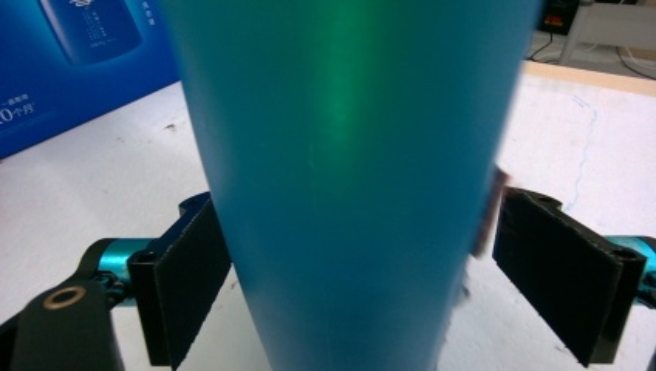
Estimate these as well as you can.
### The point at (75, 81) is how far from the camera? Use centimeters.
Maybe 29.7 cm.

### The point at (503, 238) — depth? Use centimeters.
10.1 cm, roughly.

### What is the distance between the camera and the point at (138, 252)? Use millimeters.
The camera is 70 mm from the point at (138, 252).

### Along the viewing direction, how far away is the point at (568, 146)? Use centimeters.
It's about 23.6 cm away.

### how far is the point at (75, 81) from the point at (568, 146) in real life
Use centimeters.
roughly 40.5 cm

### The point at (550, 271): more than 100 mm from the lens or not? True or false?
False

